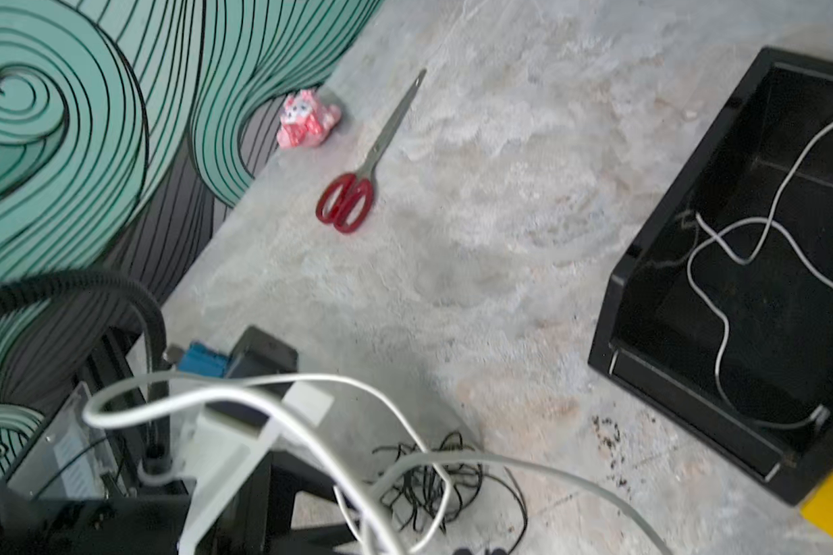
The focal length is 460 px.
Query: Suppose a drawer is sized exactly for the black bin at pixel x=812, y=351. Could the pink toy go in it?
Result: Yes.
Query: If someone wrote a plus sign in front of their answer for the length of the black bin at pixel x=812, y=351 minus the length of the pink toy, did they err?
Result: No.
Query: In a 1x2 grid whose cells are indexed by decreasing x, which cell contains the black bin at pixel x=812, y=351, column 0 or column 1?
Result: Column 0.
